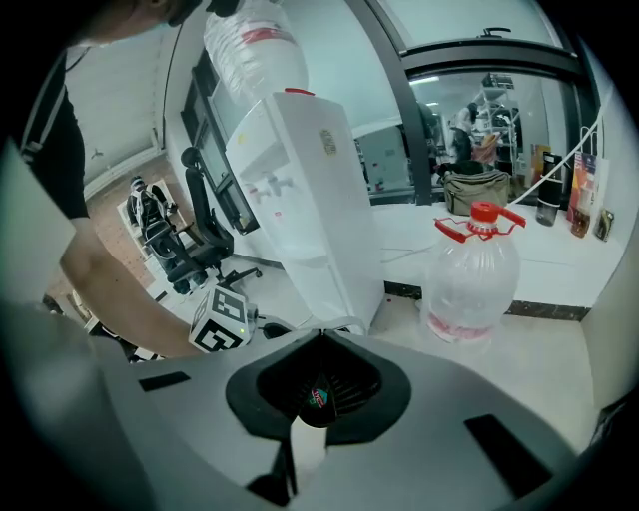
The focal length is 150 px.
**Work out how far the spot at pixel <400, 333> is from the spot at pixel <317, 254>. In m, please.**
about 0.525 m

**Which lies at the greater depth: the spot at pixel <236, 195> or the spot at pixel <235, 326>?**
the spot at pixel <236, 195>

**Range to the spot at pixel <400, 333>, in m?**
about 0.576 m

**How far from the spot at pixel <236, 195> is the spot at pixel <359, 309>, in m?**
about 2.200 m

**Please tell me whether the spot at pixel <317, 254> or the spot at pixel <359, 309> is farther from the camera.**
the spot at pixel <359, 309>

**What's the depth to the spot at pixel <275, 160>, in m?**
about 0.314 m

